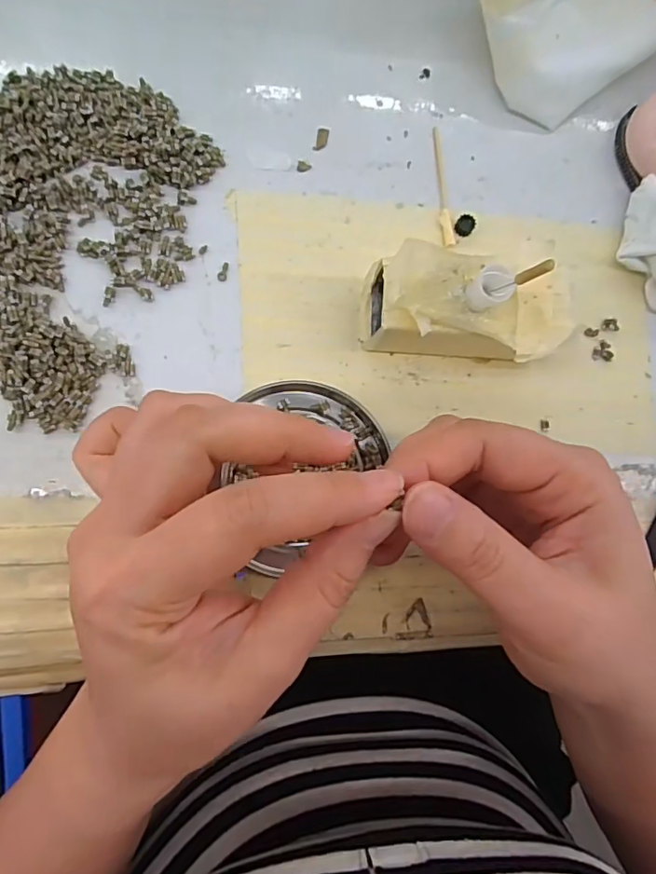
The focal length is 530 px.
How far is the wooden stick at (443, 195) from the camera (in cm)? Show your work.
Opposite edges: (433, 128), (451, 248)
Real size ≈ 5.7 cm
Size in pixels = sqrt((451 - 433)^2 + (248 - 128)^2) = 121 px
Distance = focal length * real size / size in pixels = 530 * 5.7 / 121 = 25.0 cm
